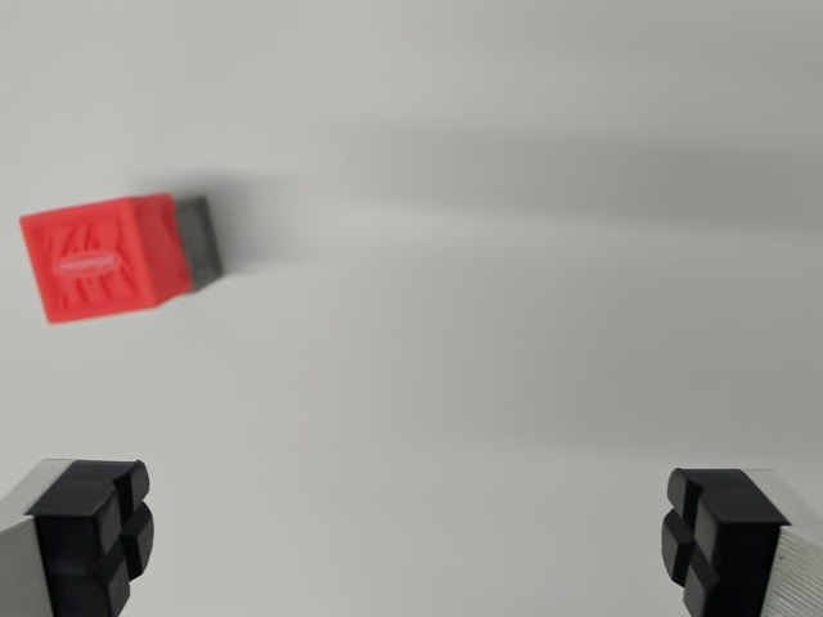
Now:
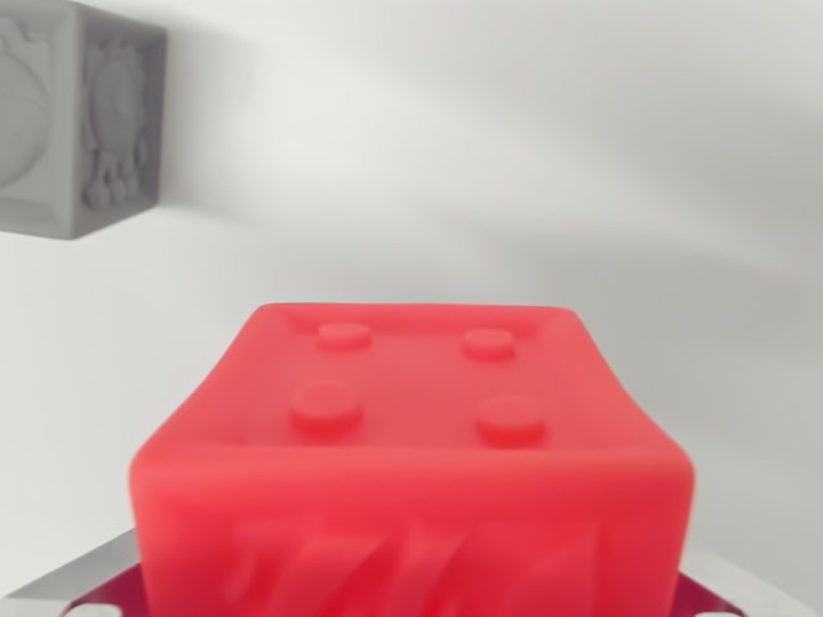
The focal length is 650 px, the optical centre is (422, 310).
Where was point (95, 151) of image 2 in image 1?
[192, 255]
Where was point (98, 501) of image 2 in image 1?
[235, 438]
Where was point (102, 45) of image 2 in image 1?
[183, 212]
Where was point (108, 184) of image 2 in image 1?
[200, 268]
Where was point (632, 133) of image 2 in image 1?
[429, 169]
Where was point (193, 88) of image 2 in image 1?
[223, 216]
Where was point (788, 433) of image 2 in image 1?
[572, 291]
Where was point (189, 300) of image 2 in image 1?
[249, 317]
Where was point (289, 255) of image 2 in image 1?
[290, 280]
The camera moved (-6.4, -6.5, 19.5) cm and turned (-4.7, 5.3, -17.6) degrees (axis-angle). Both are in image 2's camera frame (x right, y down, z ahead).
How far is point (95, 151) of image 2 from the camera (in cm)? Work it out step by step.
In image 1: (192, 255)
Lens distortion: small
Without the rotation = (192, 255) rotated by (4.7, -5.3, 17.6) degrees = (156, 118)
Parallax in x = 156 - 95 = 61 px
Pixels from centre = 156 - 422 = -266 px
Depth = (focal length * move right - pixels from centre * move ahead) / parallax = (650 * (-6.4) - (-266) * 19.5) / 61 = (-4160 - (-5187)) / 61 = 1027 / 61 = 16.8 cm
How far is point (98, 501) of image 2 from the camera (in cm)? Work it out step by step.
In image 1: (235, 438)
Lens distortion: small
Without the rotation = (235, 438) rotated by (4.7, -5.3, 17.6) degrees = (148, 315)
Parallax in y = 315 - 501 = -186 px
Pixels from centre = 315 - 310 = 5 px
Depth = (focal length * move down - pixels from centre * move ahead) / parallax = (650 * (-6.5) - 5 * 19.5) / (-186) = (-4225 - 97.5) / (-186) = -4322.5 / (-186) = 23.2 cm
